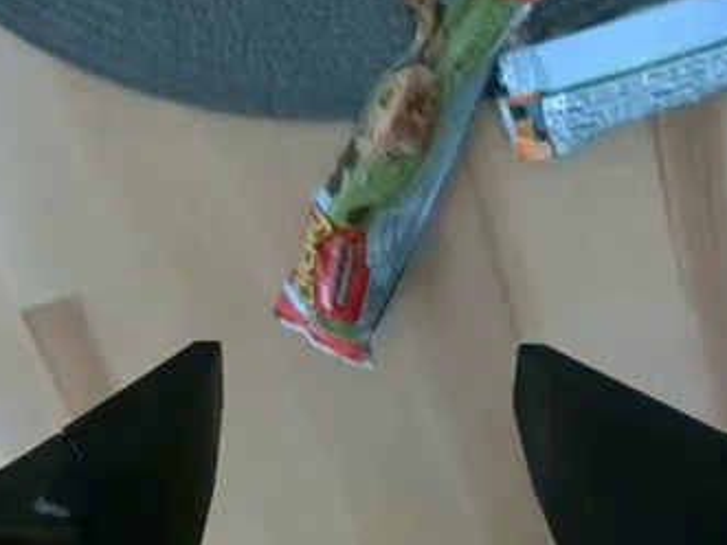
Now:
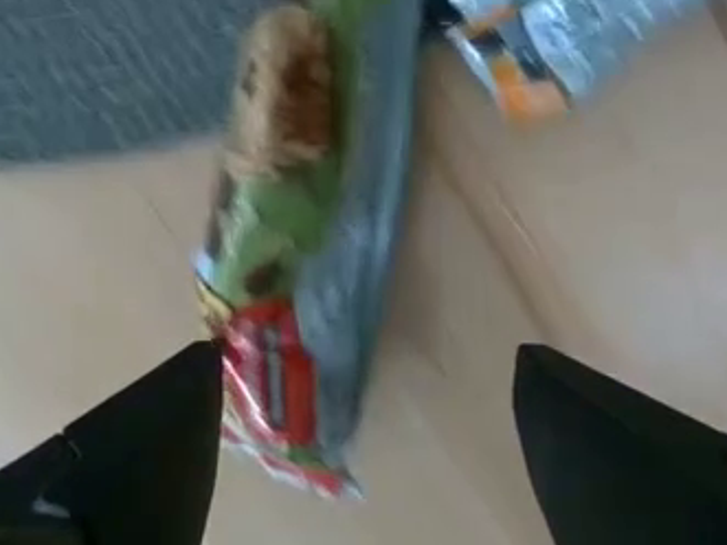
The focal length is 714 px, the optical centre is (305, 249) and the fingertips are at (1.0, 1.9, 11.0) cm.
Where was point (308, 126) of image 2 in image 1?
[413, 134]
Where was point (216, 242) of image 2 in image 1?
[336, 187]
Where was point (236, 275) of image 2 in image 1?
[342, 209]
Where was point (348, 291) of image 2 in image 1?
[397, 238]
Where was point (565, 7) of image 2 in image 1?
[566, 104]
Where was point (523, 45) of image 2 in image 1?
[538, 118]
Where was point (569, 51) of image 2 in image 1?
[562, 128]
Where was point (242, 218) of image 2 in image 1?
[358, 177]
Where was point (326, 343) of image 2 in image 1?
[378, 265]
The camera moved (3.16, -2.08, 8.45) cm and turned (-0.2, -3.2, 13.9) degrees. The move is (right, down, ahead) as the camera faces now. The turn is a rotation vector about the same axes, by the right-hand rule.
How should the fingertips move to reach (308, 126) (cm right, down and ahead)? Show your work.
Same point in image 1: (413, 134)
Lens distortion: small
With the camera's turn undone = (413, 134) rotated by (0.2, 3.2, -13.9) degrees = (422, 103)
Shift in x = 422 - 308 = 114 px
Pixels from centre = 422 - 305 = 117 px
Depth = (focal length · move right - pixels from centre · move ahead) / shift = (714 · 3.16 - 117 · 8.45) / 114 = (2256.24 - 988.65) / 114 = 1267.59 / 114 = 11.1 cm
Right of the camera = (x - centre x) · depth / focal length = (308 - 305) · 11.1 / 714 = 0.0 cm
Down from the camera = (y - centre y) · depth / focal length = (126 - 249) · 11.1 / 714 = -1.9 cm
From the fingertips = (right, down, depth) - fingertips = (0.0, -1.9, 11.1) - (1.0, 1.9, 11.0) = (-1.0, -3.8, 0.1) cm
Between the fingers? no
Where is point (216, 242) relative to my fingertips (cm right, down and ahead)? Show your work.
Same point in image 1: (336, 187)
Lens distortion: small
With the camera's turn undone = (336, 187) rotated by (0.2, 3.2, -13.9) degrees = (360, 174)
Shift in x = 360 - 216 = 144 px
Pixels from centre = 360 - 305 = 55 px
Depth = (focal length · move right - pixels from centre · move ahead) / shift = (714 · 3.16 - 55 · 8.45) / 144 = (2256.24 - 464.75) / 144 = 1791.49 / 144 = 12.4 cm
Right of the camera = (x - centre x) · depth / focal length = (216 - 305) · 12.4 / 714 = -1.5 cm
Down from the camera = (y - centre y) · depth / focal length = (242 - 249) · 12.4 / 714 = -0.1 cm
From the fingertips = (right, down, depth) - fingertips = (-1.5, -0.1, 12.4) - (1.0, 1.9, 11.0) = (-2.5, -2.0, 1.4) cm
Between the fingers? no
